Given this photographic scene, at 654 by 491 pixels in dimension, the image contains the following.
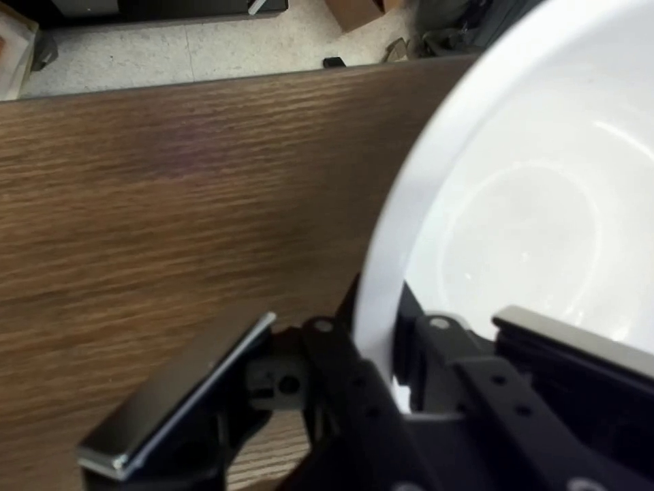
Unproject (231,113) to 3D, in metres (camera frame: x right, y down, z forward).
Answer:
(-0.034, -0.047, 0.176)

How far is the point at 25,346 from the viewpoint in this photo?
17.0 centimetres

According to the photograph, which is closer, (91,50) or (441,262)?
(441,262)

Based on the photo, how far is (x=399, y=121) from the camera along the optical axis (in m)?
0.197

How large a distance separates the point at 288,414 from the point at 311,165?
0.097 meters

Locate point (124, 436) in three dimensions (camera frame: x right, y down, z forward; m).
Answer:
(-0.034, 0.032, 0.082)

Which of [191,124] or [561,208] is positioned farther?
[561,208]

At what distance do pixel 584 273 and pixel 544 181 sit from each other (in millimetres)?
43

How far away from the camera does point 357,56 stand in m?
0.912

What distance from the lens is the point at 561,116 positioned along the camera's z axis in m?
0.181

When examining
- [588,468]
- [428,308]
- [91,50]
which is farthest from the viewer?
[91,50]

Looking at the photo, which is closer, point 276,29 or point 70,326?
point 70,326

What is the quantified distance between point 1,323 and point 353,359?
13.1 cm

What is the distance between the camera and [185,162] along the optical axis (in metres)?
0.174

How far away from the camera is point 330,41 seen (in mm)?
890

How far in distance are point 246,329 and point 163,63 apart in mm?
803

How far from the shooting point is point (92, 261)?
6.73 inches

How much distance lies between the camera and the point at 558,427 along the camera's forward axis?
0.089 meters

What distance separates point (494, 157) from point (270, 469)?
131 millimetres

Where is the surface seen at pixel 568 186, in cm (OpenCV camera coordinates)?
(9.1, -2.2, 19.6)

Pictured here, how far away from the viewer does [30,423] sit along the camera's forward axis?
0.577ft

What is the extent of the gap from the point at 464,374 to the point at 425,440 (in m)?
0.027

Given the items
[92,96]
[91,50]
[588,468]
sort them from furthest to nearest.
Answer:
[91,50]
[92,96]
[588,468]
